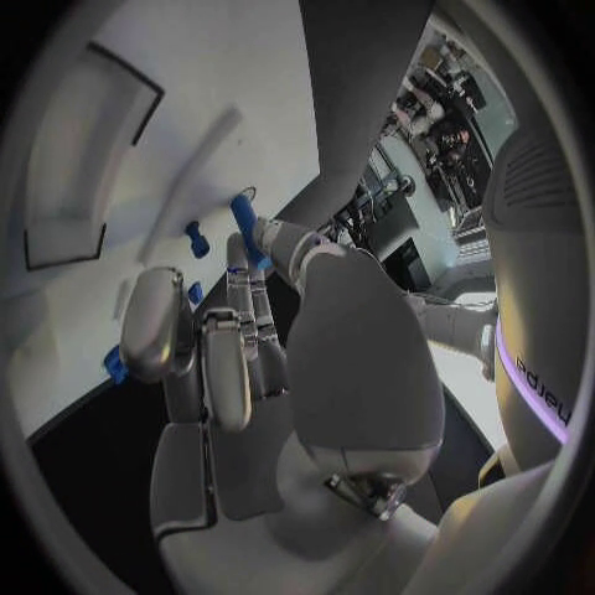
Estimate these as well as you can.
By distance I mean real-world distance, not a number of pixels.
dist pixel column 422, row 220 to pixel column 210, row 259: 319.7 centimeters
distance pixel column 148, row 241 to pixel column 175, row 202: 3.2 centimeters
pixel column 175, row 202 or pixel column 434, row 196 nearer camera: pixel column 175, row 202
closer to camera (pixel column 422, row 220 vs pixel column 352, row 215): pixel column 352, row 215
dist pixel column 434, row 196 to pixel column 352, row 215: 268.3 centimeters
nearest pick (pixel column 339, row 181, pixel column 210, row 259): pixel column 210, row 259
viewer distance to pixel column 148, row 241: 8.7 centimeters
